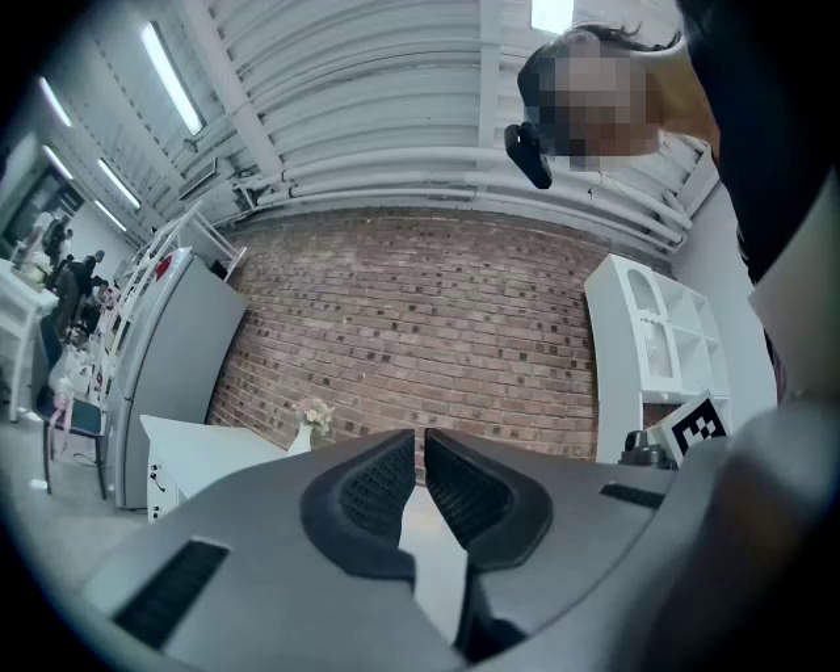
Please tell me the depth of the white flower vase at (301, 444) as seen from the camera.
Approximately 0.714 m

